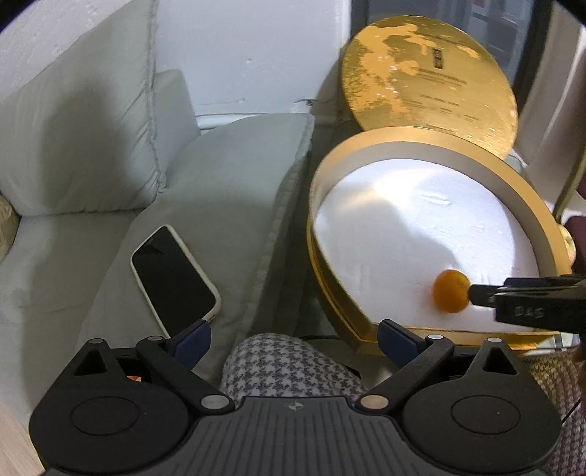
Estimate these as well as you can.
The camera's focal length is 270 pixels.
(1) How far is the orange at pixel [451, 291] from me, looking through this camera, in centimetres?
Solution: Estimated at 23.9cm.
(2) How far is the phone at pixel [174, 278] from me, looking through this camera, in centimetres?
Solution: Estimated at 29.8cm.
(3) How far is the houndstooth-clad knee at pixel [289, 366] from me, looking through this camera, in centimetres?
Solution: Estimated at 22.0cm.
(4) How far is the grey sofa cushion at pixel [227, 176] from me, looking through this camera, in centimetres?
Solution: Estimated at 38.9cm.
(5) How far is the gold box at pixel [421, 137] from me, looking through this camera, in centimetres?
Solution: Estimated at 35.0cm.
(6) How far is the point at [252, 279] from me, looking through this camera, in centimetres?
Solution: Estimated at 30.8cm.
